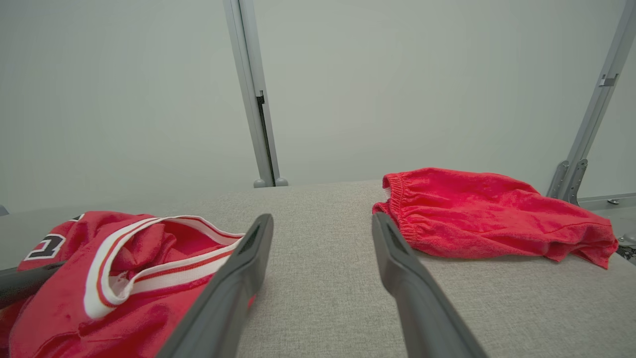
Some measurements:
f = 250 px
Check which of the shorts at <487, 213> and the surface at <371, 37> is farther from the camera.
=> the surface at <371, 37>
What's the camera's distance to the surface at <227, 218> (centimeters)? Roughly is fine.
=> about 35 cm
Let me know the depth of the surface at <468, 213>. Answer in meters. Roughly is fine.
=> about 0.28 m
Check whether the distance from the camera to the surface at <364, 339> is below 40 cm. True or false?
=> true
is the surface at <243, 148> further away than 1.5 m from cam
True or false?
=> false
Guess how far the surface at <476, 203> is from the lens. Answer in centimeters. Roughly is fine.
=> about 32 cm
